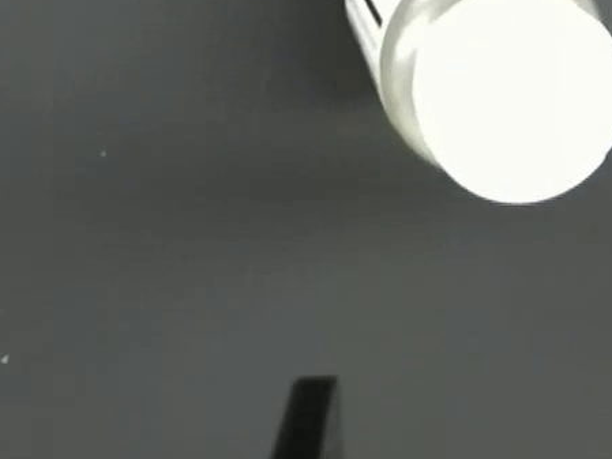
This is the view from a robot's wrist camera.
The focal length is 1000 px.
camera range to the surface at (82, 142):
30.2 cm.
the surface at (209, 109) distance from viewpoint:
30.0 cm.
direct distance the surface at (82, 142)–the surface at (534, 428):
18.5 cm.
the surface at (534, 428) depth estimate:
35.7 cm.
camera depth of the surface at (165, 339):
33.0 cm.
